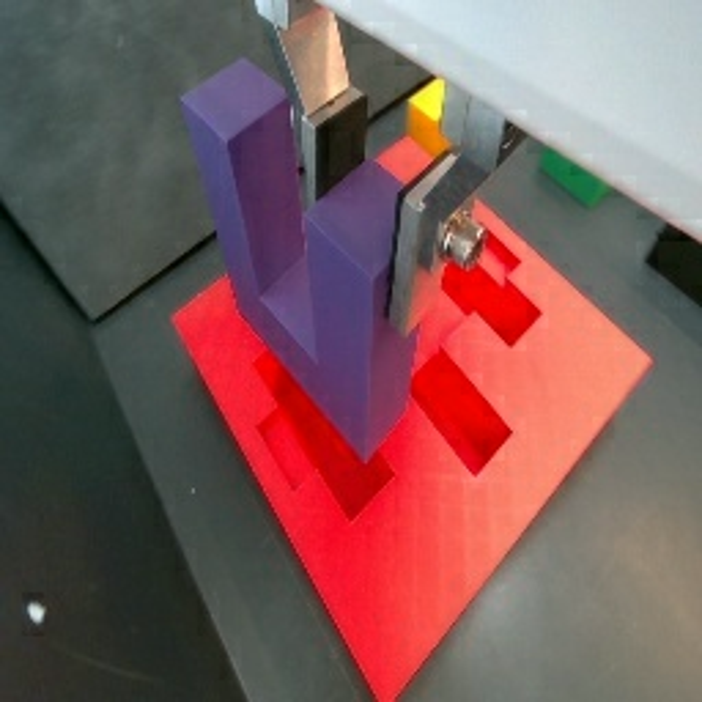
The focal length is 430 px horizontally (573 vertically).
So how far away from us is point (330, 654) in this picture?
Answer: 25.9 centimetres or so.
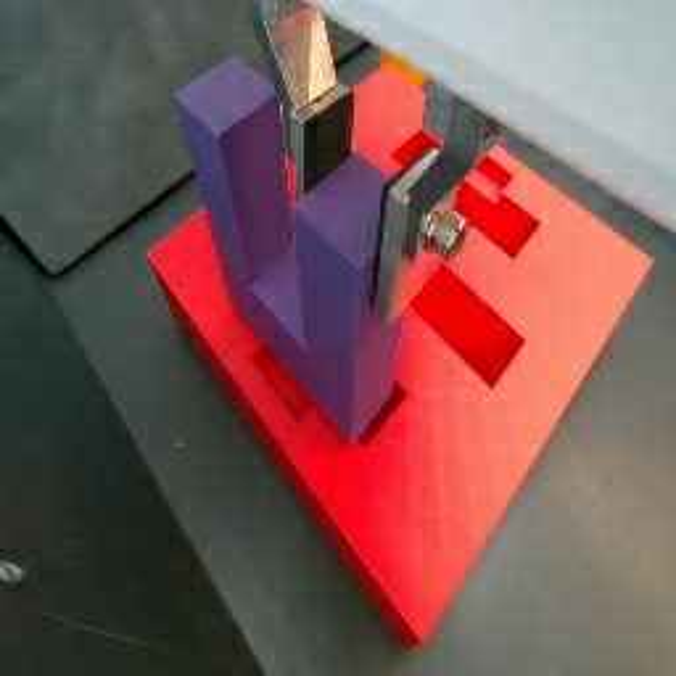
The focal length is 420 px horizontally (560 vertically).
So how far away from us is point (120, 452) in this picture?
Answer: 24.6 centimetres or so.
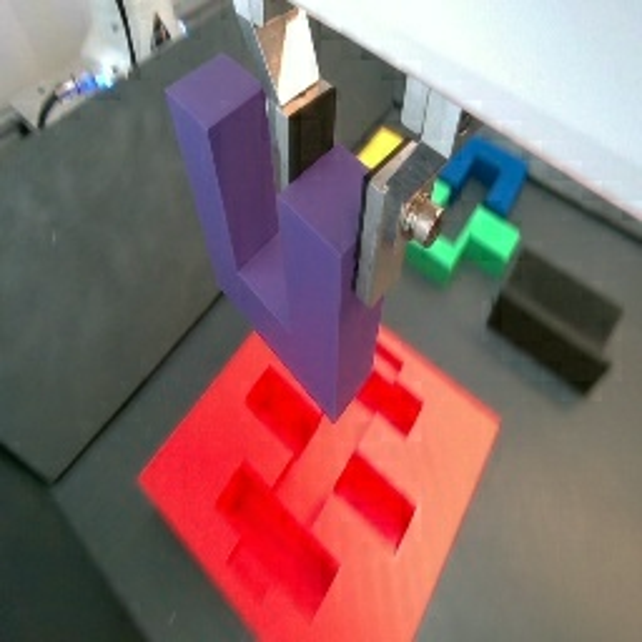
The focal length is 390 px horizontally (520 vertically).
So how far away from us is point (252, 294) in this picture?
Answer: 21.0 centimetres or so.
